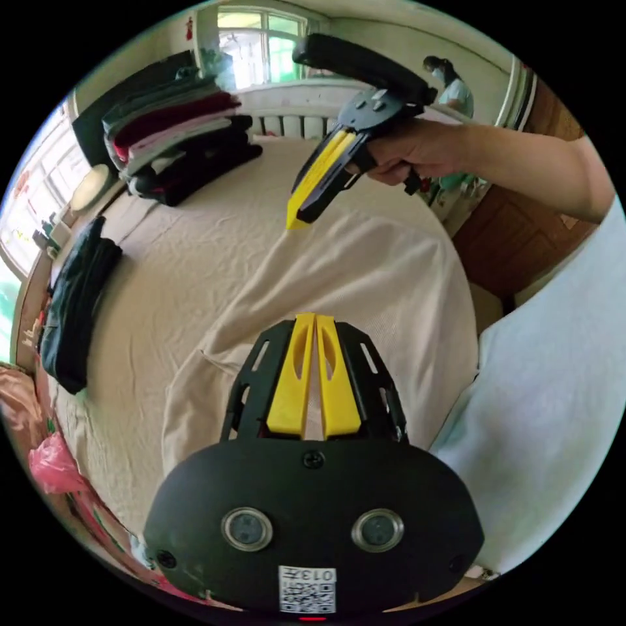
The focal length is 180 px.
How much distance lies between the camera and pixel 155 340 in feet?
0.68

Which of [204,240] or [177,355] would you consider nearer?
[177,355]

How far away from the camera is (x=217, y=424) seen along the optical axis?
16.4cm

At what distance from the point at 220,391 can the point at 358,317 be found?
17.7cm

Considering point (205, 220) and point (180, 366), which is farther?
point (205, 220)

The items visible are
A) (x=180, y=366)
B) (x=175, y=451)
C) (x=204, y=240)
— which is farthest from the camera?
(x=204, y=240)

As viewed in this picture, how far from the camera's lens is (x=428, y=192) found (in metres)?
0.68

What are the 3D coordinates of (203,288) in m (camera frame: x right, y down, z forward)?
(-0.162, -0.044, 0.235)

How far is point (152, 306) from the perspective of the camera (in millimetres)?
223

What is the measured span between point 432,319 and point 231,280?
27.6 centimetres

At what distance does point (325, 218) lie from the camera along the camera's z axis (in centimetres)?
26.8

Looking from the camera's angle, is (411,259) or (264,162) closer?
(411,259)

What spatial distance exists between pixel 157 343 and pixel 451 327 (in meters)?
0.41

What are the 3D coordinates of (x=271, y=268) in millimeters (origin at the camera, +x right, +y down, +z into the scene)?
(-56, -63, 222)

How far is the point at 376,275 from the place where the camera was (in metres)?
0.23

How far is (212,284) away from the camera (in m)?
0.24

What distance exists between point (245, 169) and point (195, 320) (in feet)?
1.33

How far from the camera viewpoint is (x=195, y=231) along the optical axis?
27.6 centimetres

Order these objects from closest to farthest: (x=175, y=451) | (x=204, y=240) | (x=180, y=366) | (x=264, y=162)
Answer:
(x=175, y=451)
(x=180, y=366)
(x=204, y=240)
(x=264, y=162)

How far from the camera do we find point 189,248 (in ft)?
0.86

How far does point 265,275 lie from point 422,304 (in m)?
0.20

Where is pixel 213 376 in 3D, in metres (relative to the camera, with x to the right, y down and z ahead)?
(-0.113, 0.064, 0.180)

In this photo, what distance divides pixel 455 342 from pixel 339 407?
0.22 meters
